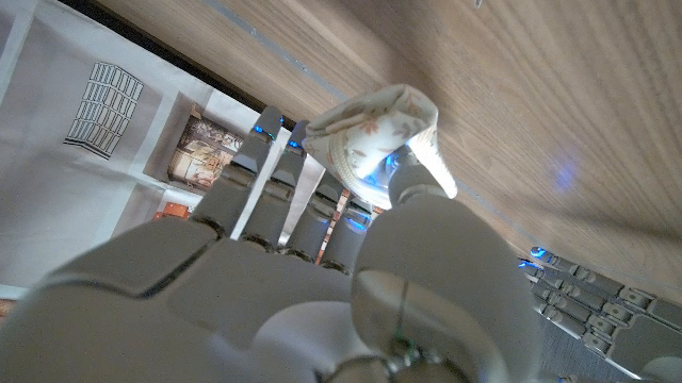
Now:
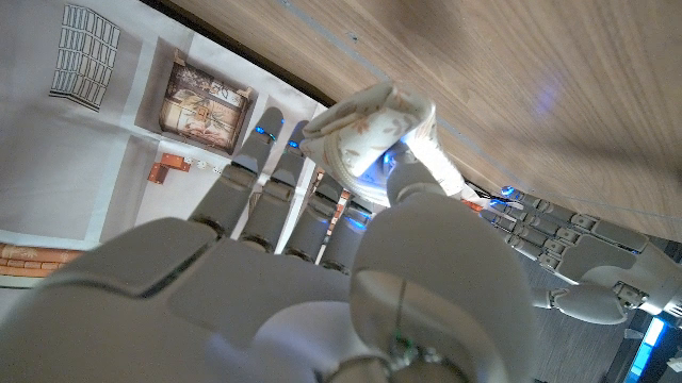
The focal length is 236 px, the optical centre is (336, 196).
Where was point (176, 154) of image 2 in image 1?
[180, 203]
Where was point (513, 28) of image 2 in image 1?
[549, 106]
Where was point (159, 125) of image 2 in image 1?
[167, 174]
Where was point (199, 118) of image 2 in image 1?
[209, 168]
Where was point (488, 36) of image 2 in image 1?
[519, 111]
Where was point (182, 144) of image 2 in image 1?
[188, 193]
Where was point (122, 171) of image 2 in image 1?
[121, 220]
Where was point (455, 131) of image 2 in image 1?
[473, 193]
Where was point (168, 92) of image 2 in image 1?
[181, 142]
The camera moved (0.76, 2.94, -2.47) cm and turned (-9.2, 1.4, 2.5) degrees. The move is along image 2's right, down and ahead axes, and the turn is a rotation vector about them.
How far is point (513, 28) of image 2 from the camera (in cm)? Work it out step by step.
In image 1: (549, 106)
Lens distortion: small, but non-square pixels can throw off triangulation
Depth ≈ 19.1 cm
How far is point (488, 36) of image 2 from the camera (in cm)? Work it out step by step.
In image 1: (519, 111)
Lens distortion: small, but non-square pixels can throw off triangulation
Depth ≈ 20.9 cm
